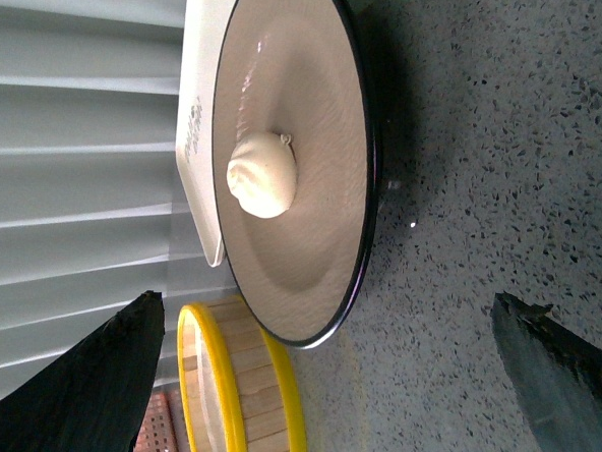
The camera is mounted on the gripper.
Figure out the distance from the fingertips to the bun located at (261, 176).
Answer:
16.1 cm
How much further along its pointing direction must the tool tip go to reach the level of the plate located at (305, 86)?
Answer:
17.5 cm
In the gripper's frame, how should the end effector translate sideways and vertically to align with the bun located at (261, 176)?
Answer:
2.3 cm to the left, 3.7 cm down
